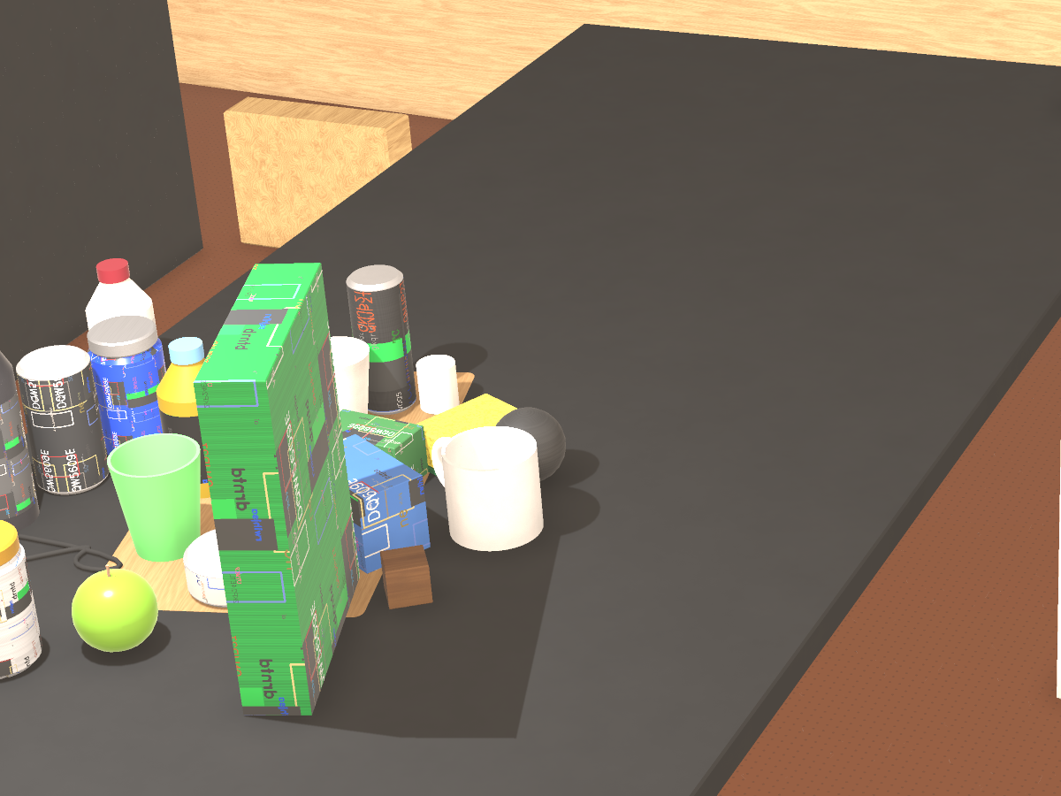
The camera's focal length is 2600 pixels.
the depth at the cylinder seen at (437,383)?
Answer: 7.9 feet
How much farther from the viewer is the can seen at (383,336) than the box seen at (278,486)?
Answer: 1.6 feet
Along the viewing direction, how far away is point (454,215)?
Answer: 9.4 feet
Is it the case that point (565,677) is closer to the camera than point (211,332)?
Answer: yes
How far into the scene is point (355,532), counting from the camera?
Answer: 7.1 feet
